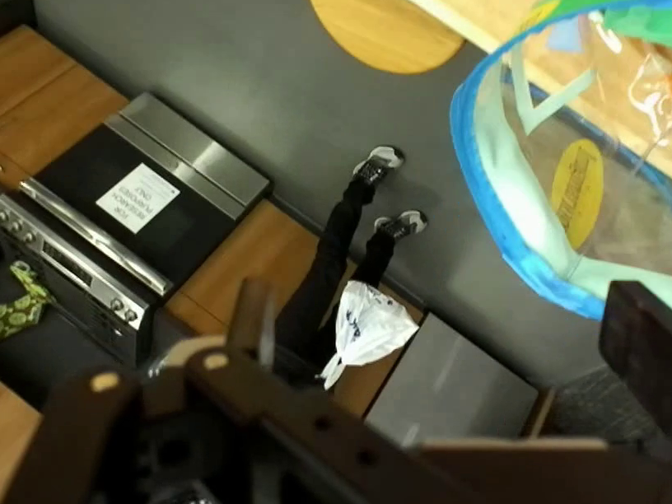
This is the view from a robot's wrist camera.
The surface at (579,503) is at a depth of 0.3 feet.
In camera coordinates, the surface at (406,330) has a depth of 6.5 feet.
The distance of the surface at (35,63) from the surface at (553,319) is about 8.7 feet.
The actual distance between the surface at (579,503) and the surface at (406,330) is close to 6.3 feet.
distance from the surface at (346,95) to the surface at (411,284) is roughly 3.3 feet
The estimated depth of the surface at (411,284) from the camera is 9.4 feet.
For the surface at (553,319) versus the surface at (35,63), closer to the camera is the surface at (553,319).
